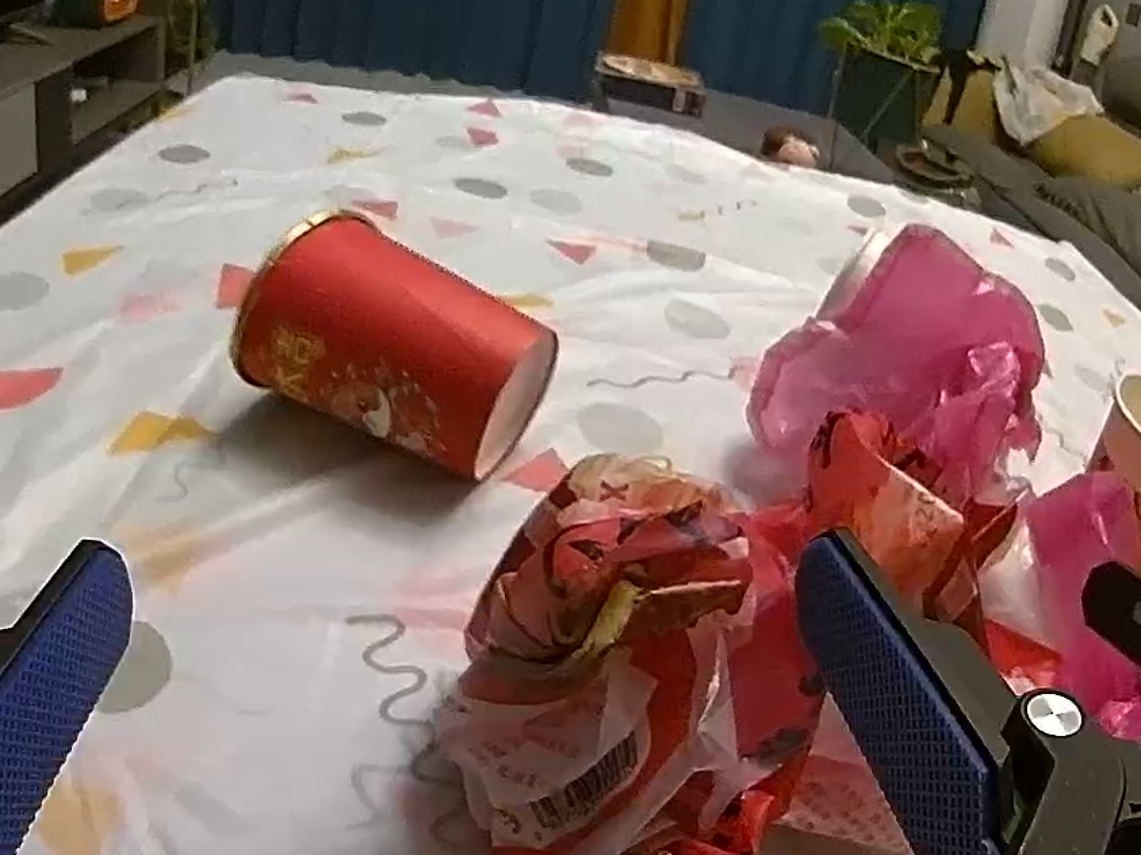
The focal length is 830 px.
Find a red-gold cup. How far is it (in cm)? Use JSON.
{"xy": [349, 321], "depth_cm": 24.3}
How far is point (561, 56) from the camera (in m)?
3.199
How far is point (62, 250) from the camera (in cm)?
35.3
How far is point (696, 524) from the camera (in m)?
0.140
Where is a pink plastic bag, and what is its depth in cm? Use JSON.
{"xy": [935, 345], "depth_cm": 22.8}
